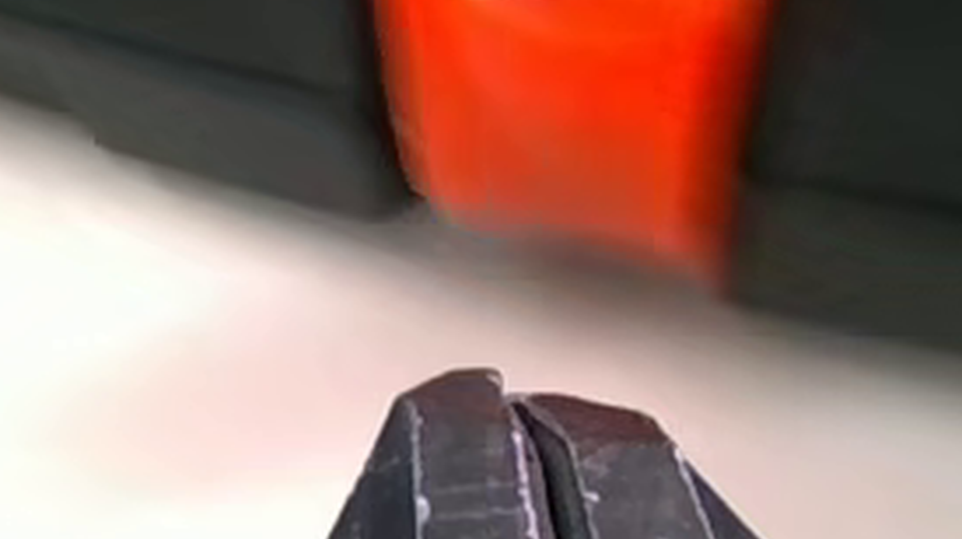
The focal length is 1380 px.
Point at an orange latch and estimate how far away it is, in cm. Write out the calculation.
Pixel: (564, 68)
Edges: (380, 21), (751, 91)
Span in the image = √((751 - 380)² + (91 - 21)²) = 378 px
Physical span ≈ 3.3 cm
Depth = focal length · physical span / span in the image = 1380 · 3.3 / 378 = 12.0 cm
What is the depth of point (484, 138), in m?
0.123
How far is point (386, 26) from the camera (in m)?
0.122
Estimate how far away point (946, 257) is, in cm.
12.2
